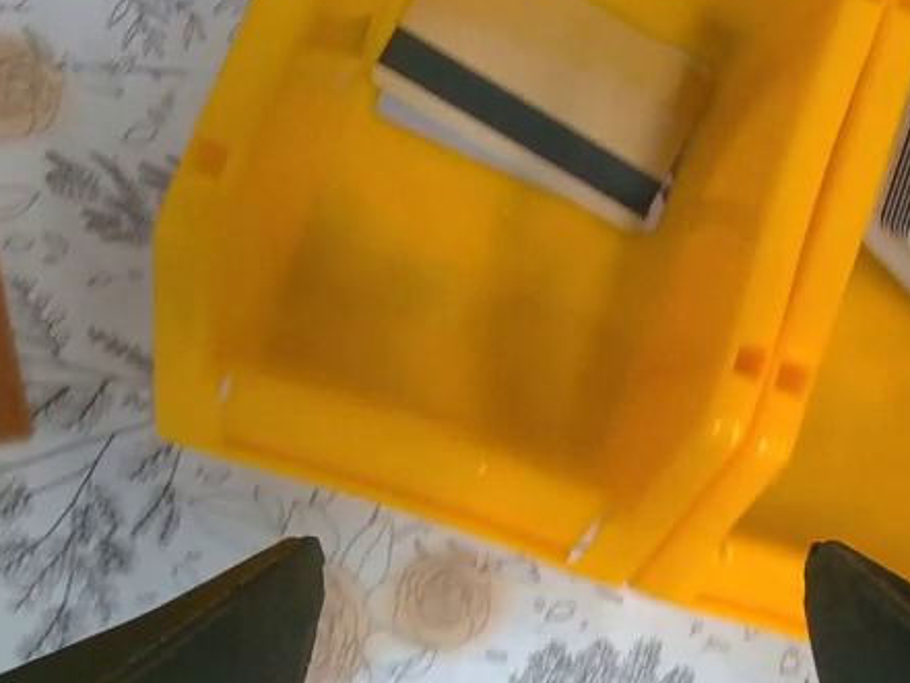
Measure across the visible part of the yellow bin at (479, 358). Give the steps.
Actual size ~ 11.8 cm
Edge pixels: (214, 95), (793, 274)
Size in pixels = sqrt((793 - 214)**2 + (274 - 95)**2) = 606 px
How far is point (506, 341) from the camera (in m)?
0.249
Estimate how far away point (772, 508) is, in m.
0.264
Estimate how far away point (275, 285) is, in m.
0.232
